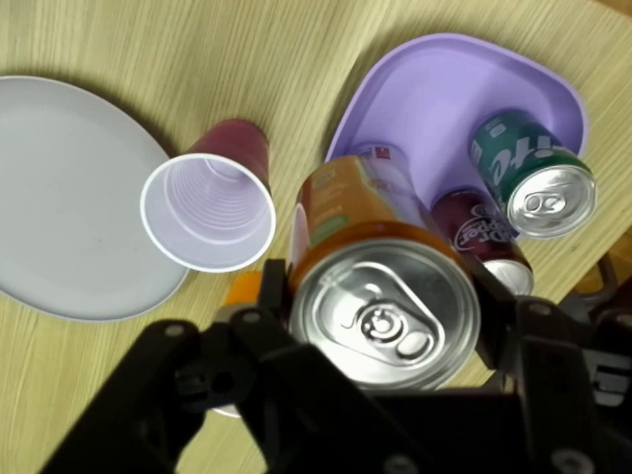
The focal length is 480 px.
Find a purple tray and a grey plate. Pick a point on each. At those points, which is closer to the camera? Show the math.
Purple tray: at (447, 79), depth ≈ 37.7 cm
Grey plate: at (41, 158), depth ≈ 44.7 cm
Compare the depths: 37.7 < 44.7
Closer to the camera: purple tray
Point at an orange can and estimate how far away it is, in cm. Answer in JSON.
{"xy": [359, 205], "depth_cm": 15.3}
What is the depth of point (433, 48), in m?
0.365
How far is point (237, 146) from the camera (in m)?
0.330
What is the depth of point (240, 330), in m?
0.119
